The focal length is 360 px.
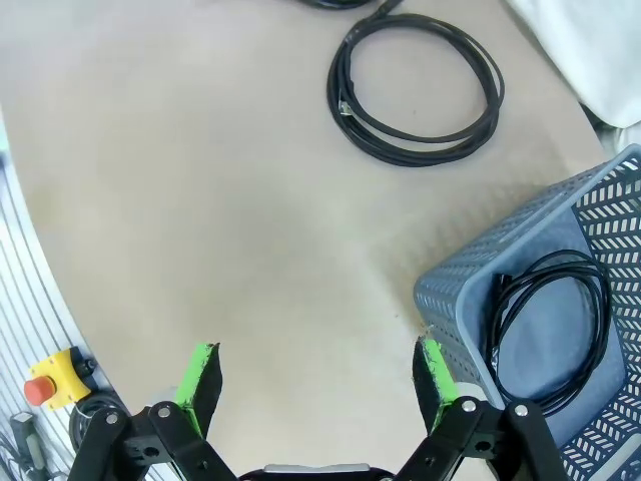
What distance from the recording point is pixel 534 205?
26.6 cm

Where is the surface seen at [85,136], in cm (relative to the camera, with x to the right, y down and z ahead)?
(-24.2, -11.4, 30.6)

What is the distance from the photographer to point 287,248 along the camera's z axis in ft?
1.018

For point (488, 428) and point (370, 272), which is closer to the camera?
point (488, 428)

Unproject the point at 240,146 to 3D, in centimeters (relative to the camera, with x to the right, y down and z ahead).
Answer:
(-7.1, -9.0, 31.0)

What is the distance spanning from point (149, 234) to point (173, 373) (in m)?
0.131

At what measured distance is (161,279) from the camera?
0.307m

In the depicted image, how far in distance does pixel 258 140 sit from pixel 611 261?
1.224ft

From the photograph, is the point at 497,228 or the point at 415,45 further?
the point at 415,45

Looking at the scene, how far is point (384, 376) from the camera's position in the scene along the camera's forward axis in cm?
31.1

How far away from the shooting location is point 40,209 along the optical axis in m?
0.303

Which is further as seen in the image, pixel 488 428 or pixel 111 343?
pixel 111 343

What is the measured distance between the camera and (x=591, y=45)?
26.6 centimetres

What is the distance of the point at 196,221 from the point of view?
0.308 m

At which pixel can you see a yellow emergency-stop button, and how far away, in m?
(45, 385), 0.365 m

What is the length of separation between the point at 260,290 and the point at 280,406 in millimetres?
109

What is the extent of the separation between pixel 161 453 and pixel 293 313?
22.8 cm

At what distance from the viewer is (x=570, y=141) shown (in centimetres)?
32.0
